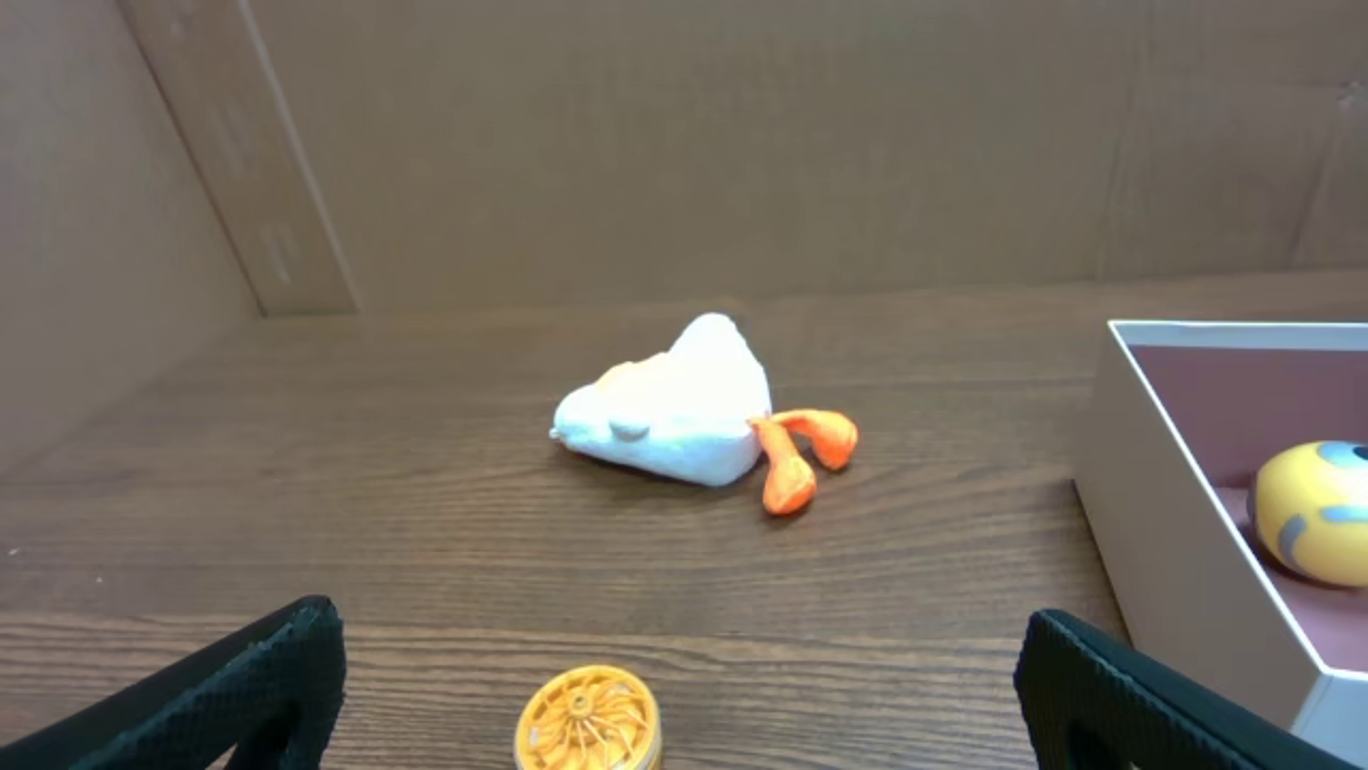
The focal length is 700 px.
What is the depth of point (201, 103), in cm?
58.8
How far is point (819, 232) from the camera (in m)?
0.582
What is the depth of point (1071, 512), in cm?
34.3
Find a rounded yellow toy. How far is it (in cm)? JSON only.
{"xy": [1309, 495], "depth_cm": 27.2}
